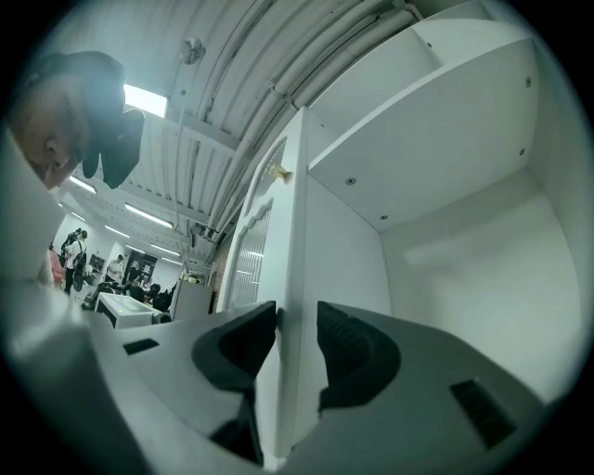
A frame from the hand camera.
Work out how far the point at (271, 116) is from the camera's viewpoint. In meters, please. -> 0.837
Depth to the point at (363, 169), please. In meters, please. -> 0.168
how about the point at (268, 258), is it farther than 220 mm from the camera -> no
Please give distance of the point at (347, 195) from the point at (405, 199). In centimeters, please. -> 10.9
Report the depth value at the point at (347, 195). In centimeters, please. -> 21.4
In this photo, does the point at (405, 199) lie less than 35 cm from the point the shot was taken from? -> yes
